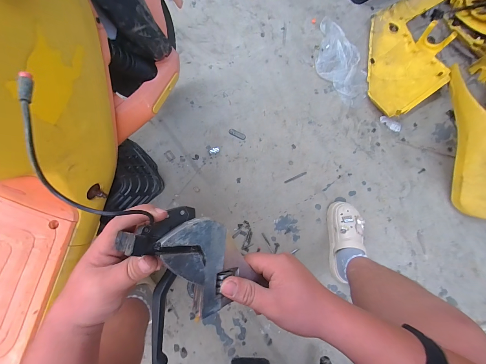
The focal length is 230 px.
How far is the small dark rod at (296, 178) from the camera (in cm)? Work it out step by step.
Opposite edges: (284, 183), (306, 172)
True span ≈ 9.5 cm
Apparent span = √((306 − 284)² + (183 − 172)²) = 25 px
Depth = focal length × true span ÷ apparent span = 230 × 9.5 ÷ 25 = 87.4 cm
